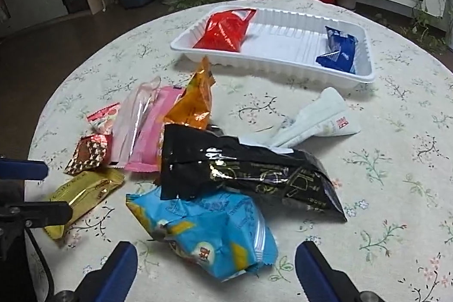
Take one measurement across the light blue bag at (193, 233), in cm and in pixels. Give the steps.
Actual size ~ 8.3 cm
Opposite edges: (146, 231), (275, 239)
Size in the image = sqrt((275 - 146)**2 + (239 - 231)**2) = 129 px
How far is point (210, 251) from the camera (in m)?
0.138
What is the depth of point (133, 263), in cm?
10.4
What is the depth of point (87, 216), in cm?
21.1
